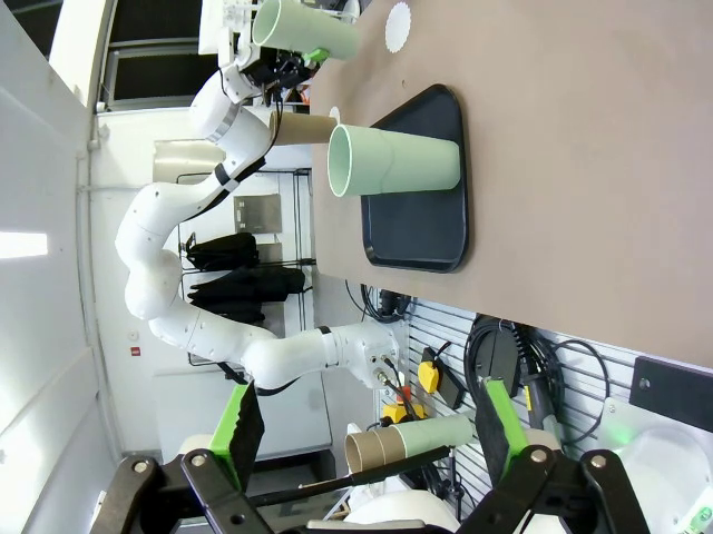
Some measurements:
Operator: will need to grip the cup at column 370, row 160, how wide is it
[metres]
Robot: approximately 0.073 meters
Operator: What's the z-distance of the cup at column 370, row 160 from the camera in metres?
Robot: approximately 0.439 meters
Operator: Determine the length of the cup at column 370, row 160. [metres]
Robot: approximately 0.170 meters
